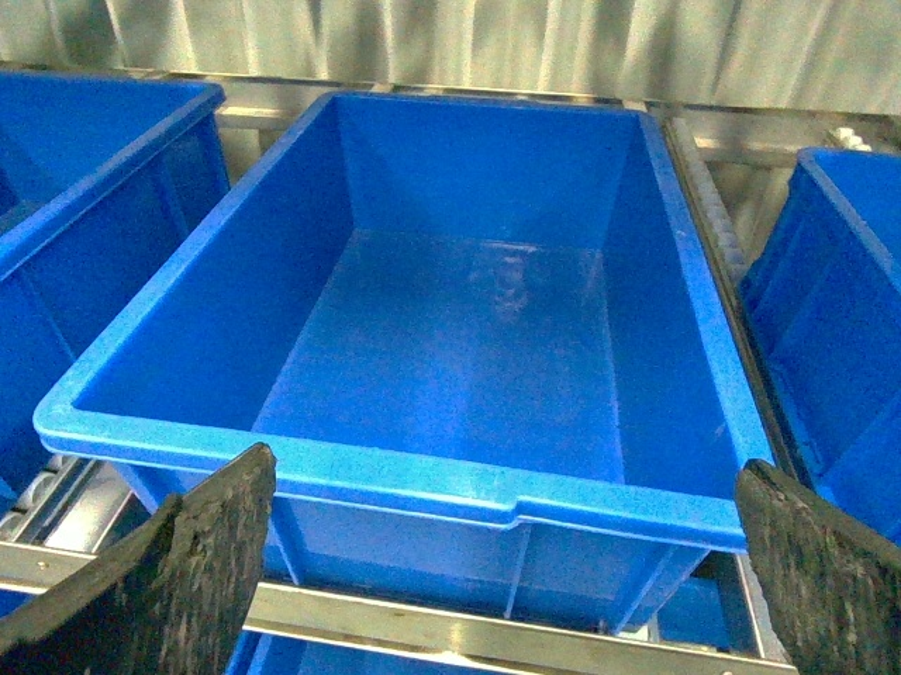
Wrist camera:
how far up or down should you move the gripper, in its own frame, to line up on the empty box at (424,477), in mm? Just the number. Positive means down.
100
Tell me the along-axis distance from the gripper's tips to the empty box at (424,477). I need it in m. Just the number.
0.102
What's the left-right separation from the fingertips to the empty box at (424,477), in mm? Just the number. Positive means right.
-19
